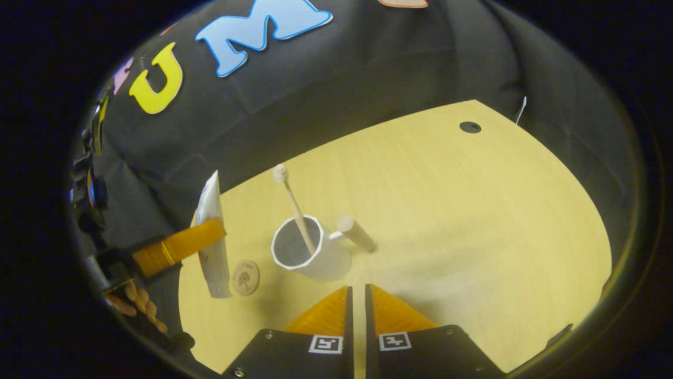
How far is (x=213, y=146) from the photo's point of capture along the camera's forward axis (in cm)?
56.8

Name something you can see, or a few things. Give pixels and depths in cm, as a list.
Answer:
- coaster (245, 277): 32.9 cm
- side knob (353, 231): 21.5 cm

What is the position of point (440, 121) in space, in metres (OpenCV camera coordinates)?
(0.268, -0.216, 0.439)

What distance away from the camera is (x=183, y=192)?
2.370 ft

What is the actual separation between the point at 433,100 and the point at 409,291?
56.5 cm

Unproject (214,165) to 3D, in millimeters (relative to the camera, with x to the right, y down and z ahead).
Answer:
(-456, -117, 624)

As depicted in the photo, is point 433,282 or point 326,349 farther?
point 433,282

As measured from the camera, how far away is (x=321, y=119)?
0.516 metres

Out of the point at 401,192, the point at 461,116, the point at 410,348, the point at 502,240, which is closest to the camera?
the point at 410,348

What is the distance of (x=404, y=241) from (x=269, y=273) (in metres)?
0.252

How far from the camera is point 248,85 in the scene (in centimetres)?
42.9

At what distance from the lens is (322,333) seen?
72mm

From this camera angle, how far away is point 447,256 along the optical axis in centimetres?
22.6

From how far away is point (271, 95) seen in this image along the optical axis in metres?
0.456

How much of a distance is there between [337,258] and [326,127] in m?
0.422

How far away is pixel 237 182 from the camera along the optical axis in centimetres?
67.8

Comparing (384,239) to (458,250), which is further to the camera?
(384,239)

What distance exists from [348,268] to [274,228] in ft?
0.655
